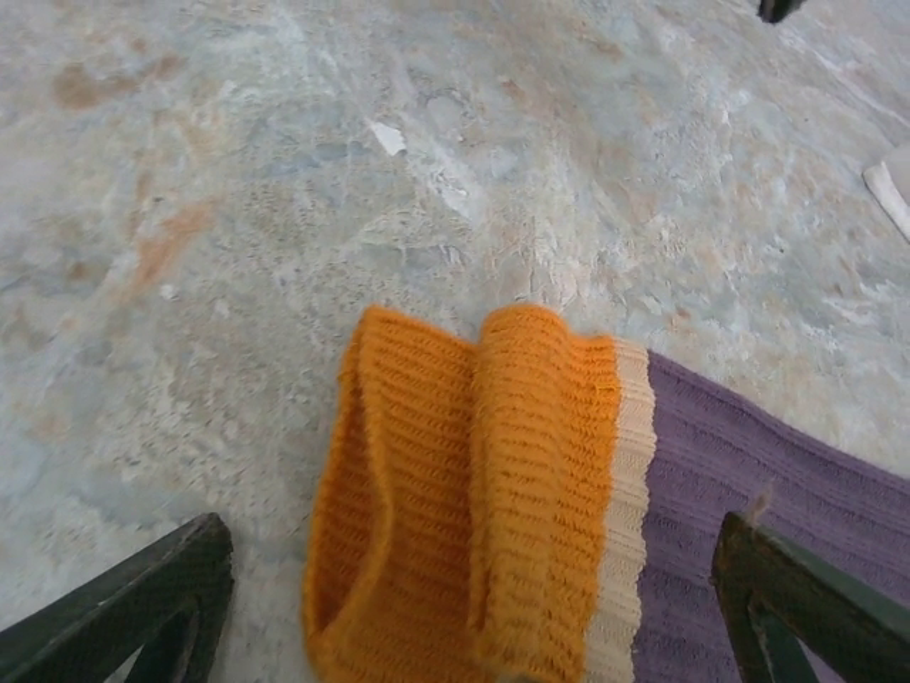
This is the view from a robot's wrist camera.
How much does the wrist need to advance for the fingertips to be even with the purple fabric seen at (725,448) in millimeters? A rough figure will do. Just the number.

55

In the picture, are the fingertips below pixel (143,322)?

yes

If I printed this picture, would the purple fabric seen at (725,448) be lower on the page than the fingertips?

no

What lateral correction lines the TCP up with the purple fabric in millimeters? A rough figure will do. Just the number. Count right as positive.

+70

